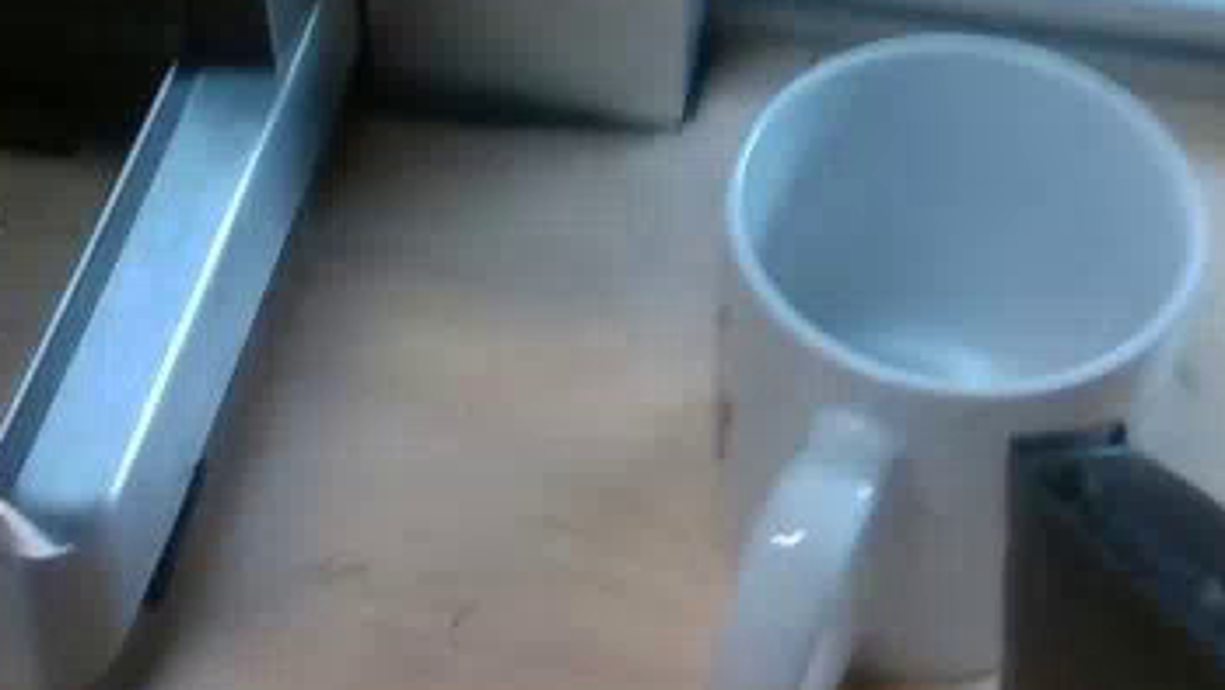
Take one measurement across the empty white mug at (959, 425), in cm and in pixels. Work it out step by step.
Actual span ~ 12.1 cm
Endpoints: (955, 674), (967, 37)
Span in pixels = sqrt((967 - 955)**2 + (674 - 37)**2) = 637 px
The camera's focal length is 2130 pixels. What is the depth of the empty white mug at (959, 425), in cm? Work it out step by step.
Depth = focal length * actual span / span in pixels = 2130 * 12.1 / 637 = 40.5 cm
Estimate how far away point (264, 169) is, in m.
0.45
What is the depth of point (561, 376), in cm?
46.9
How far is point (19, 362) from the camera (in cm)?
41.0
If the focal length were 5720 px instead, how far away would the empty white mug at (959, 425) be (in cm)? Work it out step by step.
Depth = focal length * actual span / span in pixels = 5720 * 12.1 / 637 = 108.7 cm
